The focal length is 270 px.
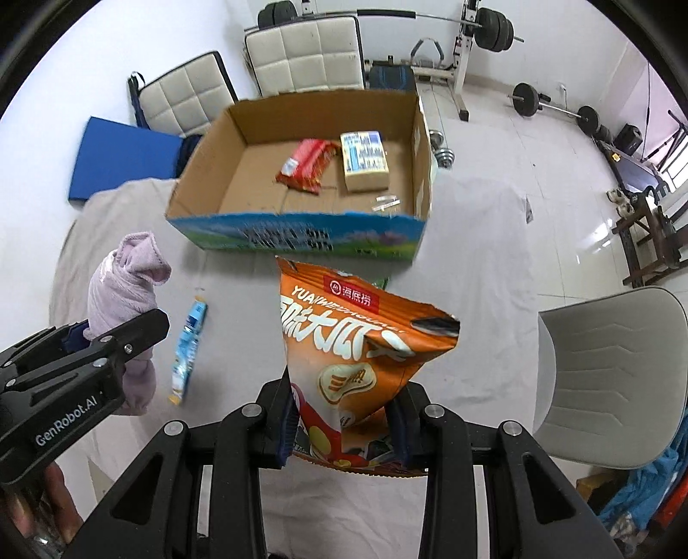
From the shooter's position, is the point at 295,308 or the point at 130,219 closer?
the point at 295,308

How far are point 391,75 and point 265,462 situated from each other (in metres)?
1.889

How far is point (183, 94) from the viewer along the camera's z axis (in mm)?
631

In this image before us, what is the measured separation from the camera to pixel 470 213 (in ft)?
1.171

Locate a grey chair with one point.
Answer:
(610, 370)

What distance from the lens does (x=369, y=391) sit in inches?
2.94

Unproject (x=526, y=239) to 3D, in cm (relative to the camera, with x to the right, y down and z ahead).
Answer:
(29.1, -8.5, 33.9)

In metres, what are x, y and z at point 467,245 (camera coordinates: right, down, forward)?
(0.179, -0.069, 0.344)

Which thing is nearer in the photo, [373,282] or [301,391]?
[301,391]

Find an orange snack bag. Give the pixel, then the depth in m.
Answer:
(357, 344), 0.071 m

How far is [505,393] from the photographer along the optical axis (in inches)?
11.23

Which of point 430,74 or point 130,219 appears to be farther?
point 430,74

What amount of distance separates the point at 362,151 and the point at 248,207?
20.0 centimetres

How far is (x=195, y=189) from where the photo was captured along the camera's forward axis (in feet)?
1.091

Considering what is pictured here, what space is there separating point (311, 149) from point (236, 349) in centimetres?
32.8

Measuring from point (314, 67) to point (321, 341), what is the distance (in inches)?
39.71

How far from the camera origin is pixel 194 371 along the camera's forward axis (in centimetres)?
33.7

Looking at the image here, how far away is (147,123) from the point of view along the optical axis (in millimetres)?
663

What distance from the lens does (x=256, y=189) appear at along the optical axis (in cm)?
40.2
